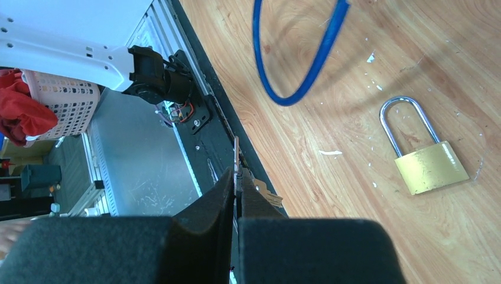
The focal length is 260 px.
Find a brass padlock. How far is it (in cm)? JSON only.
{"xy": [430, 167], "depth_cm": 27.8}
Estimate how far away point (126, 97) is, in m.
0.732
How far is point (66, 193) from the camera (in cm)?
328.1
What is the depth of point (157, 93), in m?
0.464
